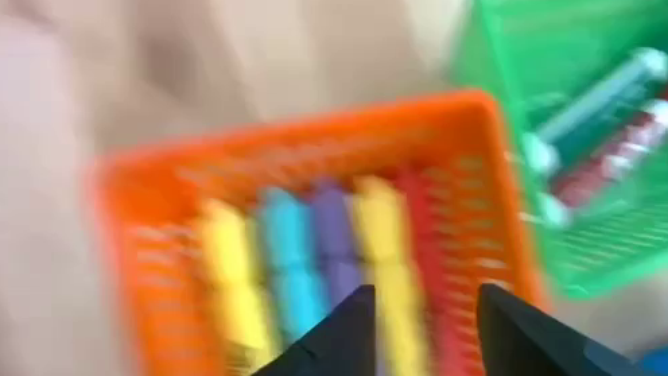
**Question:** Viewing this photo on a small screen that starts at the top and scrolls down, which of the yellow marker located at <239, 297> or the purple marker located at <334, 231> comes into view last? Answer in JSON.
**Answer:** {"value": "the yellow marker"}

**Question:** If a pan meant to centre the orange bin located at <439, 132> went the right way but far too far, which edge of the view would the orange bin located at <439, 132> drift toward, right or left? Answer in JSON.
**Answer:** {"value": "left"}

